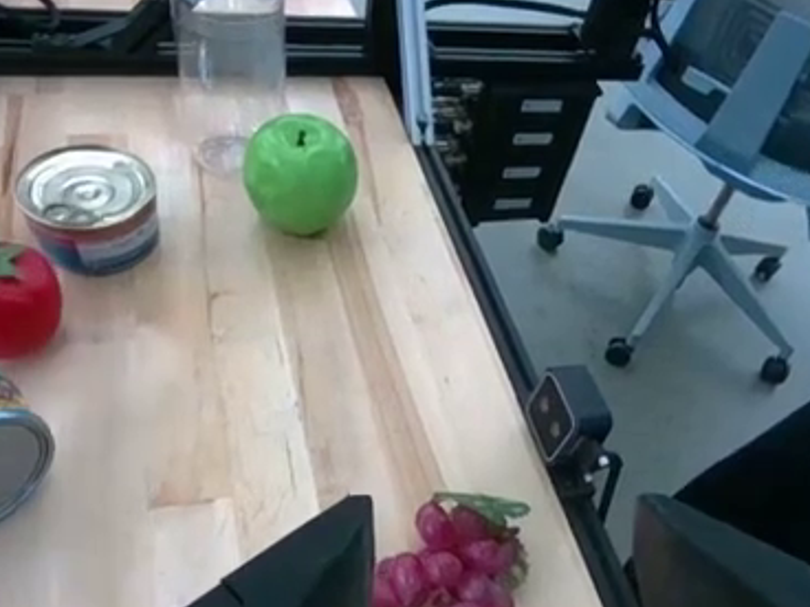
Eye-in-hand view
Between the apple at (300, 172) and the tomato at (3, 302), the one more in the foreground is the tomato.
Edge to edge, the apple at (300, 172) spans 7.8 centimetres.
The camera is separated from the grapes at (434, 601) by 34.0 centimetres.
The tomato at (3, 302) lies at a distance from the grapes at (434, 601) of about 28.2 centimetres.
